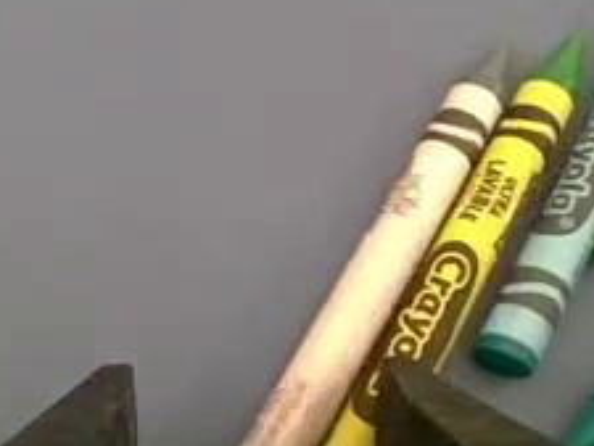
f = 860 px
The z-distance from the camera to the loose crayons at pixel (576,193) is 5.2 in.
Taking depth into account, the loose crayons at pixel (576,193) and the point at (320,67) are 1.7 in apart.
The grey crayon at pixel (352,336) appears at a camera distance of 4.6 in.
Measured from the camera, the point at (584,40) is 5.7 in away.
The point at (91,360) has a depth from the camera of 4.7 in.
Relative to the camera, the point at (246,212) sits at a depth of 5.2 in.
